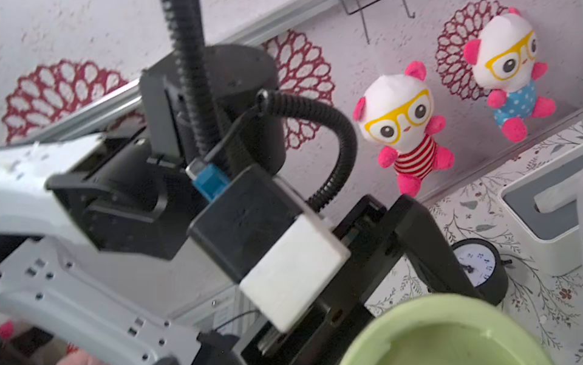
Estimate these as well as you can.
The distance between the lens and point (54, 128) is 68 cm.
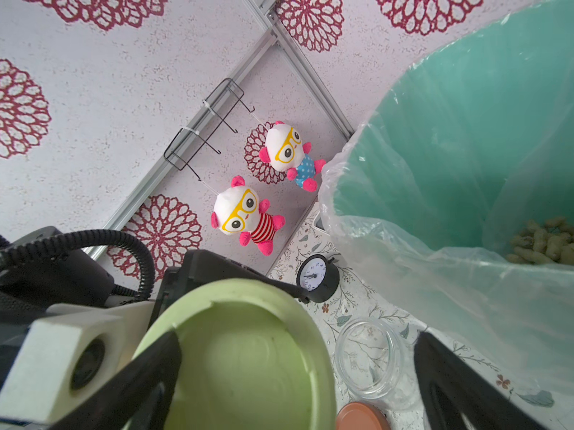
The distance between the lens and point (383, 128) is 25 cm.
